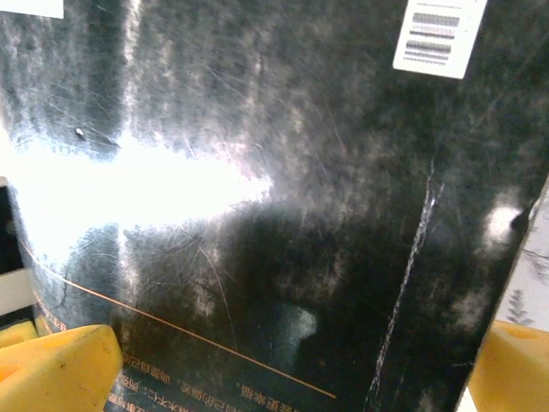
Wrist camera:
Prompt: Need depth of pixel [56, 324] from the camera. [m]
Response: 0.104

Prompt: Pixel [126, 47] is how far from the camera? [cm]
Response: 7.1

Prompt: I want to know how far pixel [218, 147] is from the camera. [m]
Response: 0.069

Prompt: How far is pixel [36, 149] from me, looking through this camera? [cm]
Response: 8.7

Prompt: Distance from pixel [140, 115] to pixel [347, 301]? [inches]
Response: 2.2

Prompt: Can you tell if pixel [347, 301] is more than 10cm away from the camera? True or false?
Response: false

